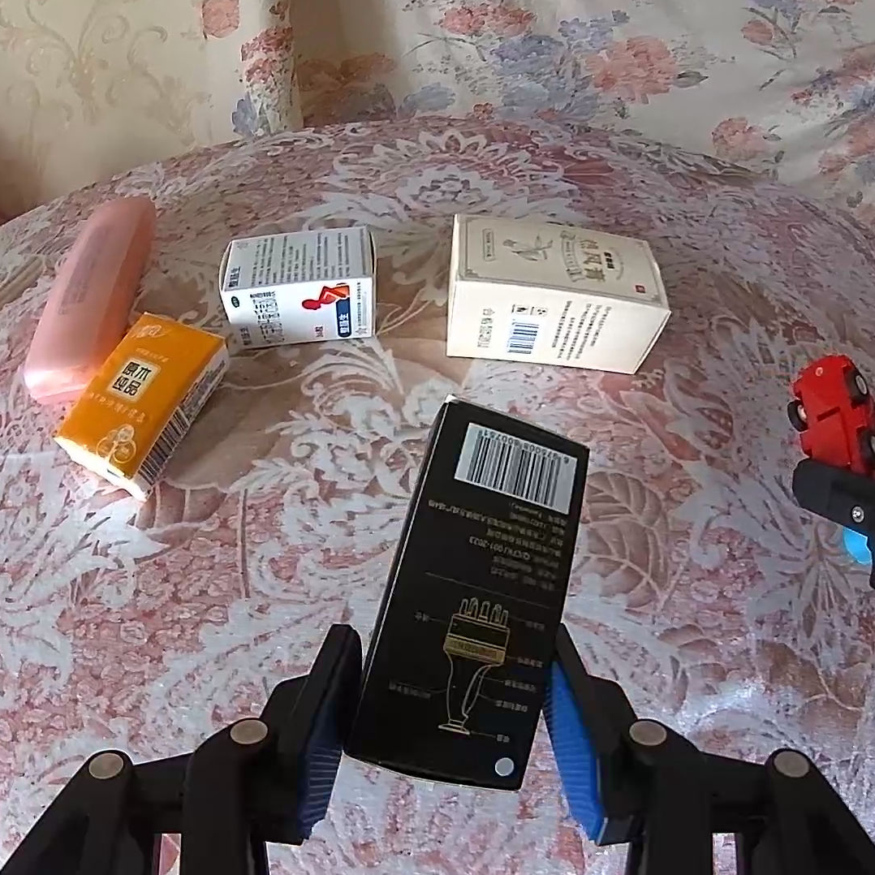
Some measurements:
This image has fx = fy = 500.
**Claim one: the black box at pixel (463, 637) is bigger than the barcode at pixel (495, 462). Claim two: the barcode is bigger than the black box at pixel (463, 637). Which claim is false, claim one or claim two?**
claim two

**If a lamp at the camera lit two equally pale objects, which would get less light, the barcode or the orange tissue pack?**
the orange tissue pack

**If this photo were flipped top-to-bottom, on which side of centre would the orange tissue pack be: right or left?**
left

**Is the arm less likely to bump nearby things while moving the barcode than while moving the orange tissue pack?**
yes

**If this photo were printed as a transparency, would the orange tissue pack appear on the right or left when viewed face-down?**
right

